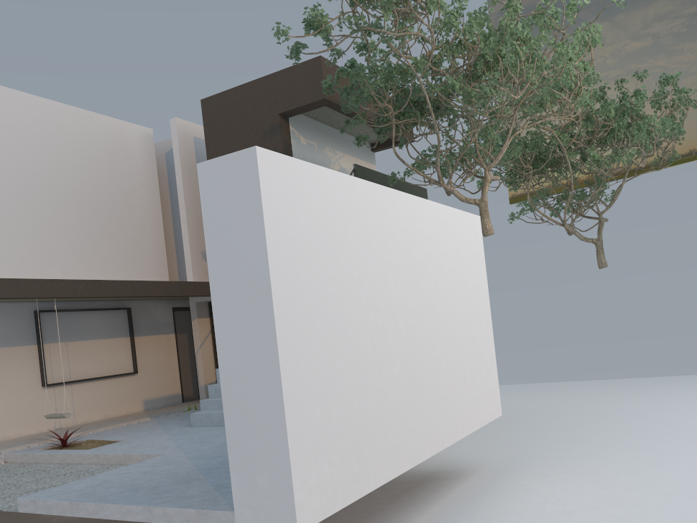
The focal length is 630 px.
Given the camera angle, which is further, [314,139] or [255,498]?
[314,139]

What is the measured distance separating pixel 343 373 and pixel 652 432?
19.5 feet

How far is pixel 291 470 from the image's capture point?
12.2 feet

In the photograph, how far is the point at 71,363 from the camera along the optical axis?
36.4 ft

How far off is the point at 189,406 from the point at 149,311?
247 centimetres

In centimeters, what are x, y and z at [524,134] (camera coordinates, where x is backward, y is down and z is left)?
(-2167, -422, -587)

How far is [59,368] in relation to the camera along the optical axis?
10856mm

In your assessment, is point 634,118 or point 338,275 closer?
point 338,275

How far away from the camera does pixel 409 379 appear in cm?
530

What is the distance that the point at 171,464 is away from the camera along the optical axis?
5.86 meters

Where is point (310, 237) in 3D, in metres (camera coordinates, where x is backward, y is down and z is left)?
(-4.31, -0.16, 0.25)

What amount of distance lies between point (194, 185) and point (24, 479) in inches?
309

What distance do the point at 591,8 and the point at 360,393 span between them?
1946 cm

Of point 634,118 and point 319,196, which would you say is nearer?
point 319,196

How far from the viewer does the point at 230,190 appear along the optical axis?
4023 millimetres

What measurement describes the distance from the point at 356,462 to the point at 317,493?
519 mm

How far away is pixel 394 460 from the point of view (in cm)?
486

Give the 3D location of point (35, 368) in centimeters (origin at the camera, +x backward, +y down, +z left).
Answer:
(-1051, 178, 522)

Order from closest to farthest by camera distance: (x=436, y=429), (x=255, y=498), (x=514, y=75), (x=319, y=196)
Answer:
(x=255, y=498)
(x=319, y=196)
(x=436, y=429)
(x=514, y=75)

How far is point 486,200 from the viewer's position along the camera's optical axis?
9516 mm

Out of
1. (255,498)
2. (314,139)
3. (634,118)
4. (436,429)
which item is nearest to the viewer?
(255,498)

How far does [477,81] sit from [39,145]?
752 centimetres

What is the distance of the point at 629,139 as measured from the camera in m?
13.4
